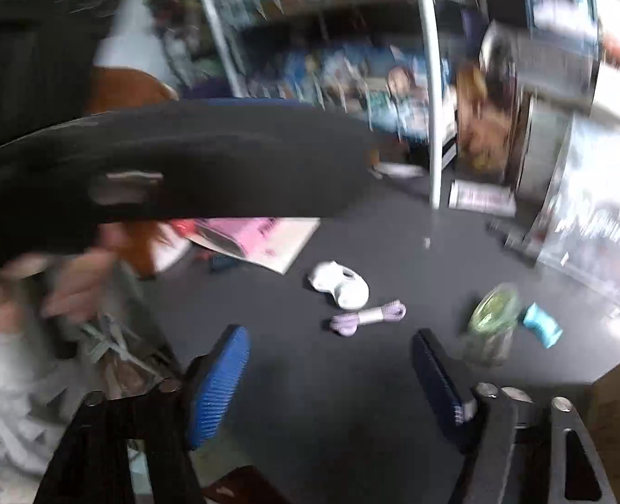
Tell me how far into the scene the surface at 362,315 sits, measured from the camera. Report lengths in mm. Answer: About 227 millimeters.
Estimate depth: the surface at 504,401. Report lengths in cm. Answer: About 5.9 centimeters.
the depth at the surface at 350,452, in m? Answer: About 0.161 meters.
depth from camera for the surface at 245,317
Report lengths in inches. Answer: About 10.5 inches.
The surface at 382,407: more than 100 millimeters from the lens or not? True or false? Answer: True.
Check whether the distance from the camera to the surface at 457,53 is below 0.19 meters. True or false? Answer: False.
